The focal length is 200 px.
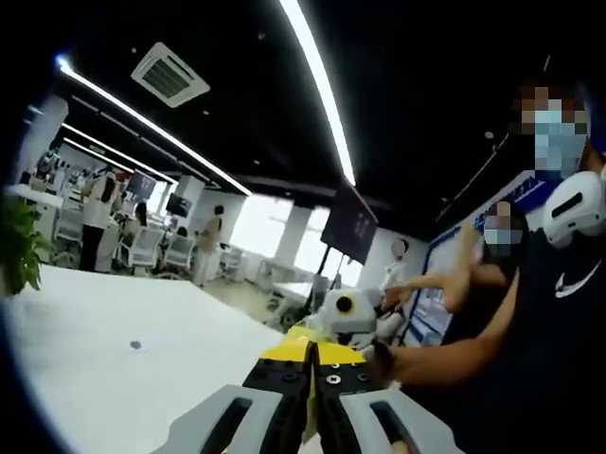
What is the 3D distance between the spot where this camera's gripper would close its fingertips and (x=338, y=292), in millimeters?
142

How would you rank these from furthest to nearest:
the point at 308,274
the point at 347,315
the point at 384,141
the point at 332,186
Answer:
the point at 308,274, the point at 332,186, the point at 384,141, the point at 347,315

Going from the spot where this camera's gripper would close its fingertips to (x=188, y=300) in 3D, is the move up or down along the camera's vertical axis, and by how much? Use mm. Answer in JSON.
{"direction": "down", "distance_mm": 236}

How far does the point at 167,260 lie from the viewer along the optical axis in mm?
2537

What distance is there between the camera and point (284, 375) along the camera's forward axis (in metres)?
0.067

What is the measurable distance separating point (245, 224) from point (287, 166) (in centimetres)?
225.0

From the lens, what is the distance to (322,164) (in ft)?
11.378

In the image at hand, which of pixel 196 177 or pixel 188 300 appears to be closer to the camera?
pixel 188 300

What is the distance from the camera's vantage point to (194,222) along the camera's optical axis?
5621mm

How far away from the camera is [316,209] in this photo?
5140 mm

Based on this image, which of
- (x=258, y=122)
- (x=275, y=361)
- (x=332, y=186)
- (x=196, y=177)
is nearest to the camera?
(x=275, y=361)

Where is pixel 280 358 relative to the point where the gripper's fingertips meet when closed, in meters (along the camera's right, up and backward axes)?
(-0.012, -0.002, 0.043)

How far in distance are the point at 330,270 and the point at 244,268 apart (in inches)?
82.90

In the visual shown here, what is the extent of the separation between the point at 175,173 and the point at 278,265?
4773mm

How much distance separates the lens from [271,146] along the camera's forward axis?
3197mm

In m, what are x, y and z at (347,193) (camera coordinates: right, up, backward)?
(0.178, 0.273, -1.010)

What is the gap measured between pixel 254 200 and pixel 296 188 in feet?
5.756

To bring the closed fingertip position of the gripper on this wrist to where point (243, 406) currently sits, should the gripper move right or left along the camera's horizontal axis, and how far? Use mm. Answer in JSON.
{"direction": "left", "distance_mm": 21}

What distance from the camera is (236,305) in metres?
3.027

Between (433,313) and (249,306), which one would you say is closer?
(433,313)

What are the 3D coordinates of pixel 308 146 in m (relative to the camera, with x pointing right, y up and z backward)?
(-0.076, 1.621, -2.974)

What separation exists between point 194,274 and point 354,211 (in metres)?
3.253

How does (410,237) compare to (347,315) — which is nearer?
(347,315)

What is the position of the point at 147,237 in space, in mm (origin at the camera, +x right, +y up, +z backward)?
(-2117, 103, -1913)

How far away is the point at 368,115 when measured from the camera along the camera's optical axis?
191.1 centimetres

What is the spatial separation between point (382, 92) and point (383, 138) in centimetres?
79.7

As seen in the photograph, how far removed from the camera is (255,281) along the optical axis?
4.847 m
